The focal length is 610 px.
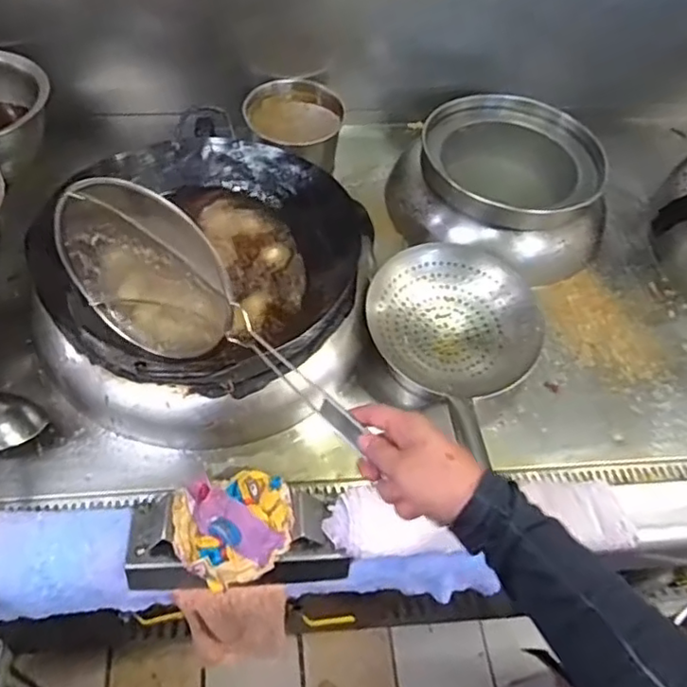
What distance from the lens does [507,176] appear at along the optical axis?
45.99 inches

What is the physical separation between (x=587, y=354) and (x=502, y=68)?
0.674m

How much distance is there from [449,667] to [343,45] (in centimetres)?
139.1

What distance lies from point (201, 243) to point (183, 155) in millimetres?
388

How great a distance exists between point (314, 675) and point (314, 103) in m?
1.186

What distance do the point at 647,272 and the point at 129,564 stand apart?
0.995 meters

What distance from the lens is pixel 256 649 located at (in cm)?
95.7

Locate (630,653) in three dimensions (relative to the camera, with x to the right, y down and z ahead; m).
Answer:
(0.176, 0.188, 0.430)

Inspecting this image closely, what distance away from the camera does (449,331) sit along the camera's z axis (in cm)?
99.6

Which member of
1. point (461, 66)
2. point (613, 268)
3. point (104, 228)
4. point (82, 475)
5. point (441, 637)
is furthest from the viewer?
point (441, 637)

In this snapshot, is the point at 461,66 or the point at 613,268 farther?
the point at 461,66

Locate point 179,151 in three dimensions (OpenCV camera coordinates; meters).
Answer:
(-0.266, -0.310, 0.934)

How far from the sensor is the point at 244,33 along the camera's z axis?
1.175 metres

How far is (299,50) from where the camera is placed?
48.16 inches

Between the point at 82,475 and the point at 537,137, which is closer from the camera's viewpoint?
the point at 82,475

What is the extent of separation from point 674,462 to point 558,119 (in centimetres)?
62.8

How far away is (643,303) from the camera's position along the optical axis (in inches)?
43.46

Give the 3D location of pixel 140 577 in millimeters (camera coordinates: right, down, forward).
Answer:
(-233, 260, 717)

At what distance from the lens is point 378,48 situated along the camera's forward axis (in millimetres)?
1336

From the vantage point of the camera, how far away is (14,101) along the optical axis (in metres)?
1.041

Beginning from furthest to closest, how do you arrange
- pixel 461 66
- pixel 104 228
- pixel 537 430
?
1. pixel 461 66
2. pixel 537 430
3. pixel 104 228

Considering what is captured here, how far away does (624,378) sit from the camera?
1.007 metres

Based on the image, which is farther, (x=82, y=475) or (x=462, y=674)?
(x=462, y=674)
